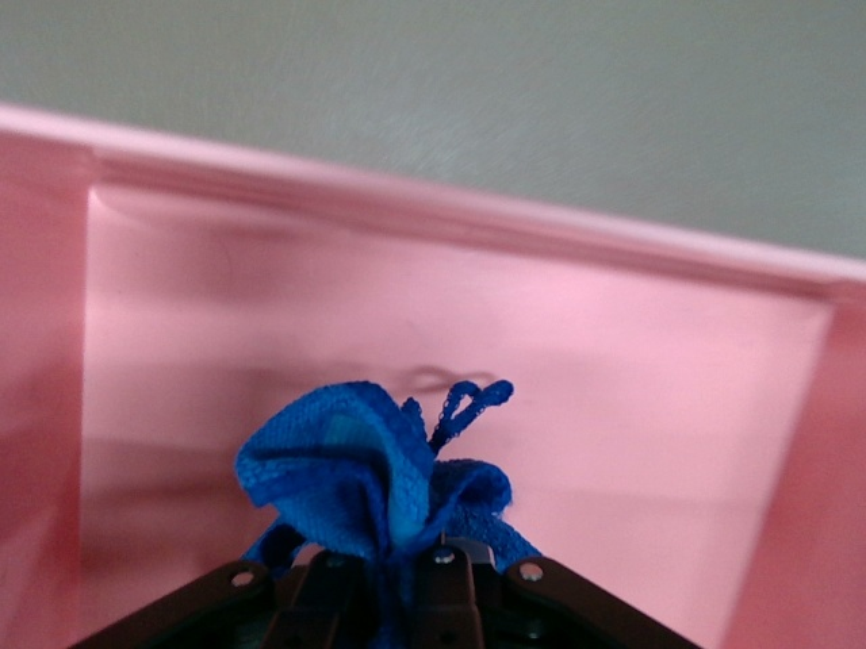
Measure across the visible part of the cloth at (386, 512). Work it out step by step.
True size ≈ 6.8 cm
Opposite edges: (266, 532), (510, 492)
Apparent size = √((510 - 266)² + (532 - 492)²) = 247 px
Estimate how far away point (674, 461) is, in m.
0.23
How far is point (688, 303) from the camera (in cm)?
21.2
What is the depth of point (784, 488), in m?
0.22
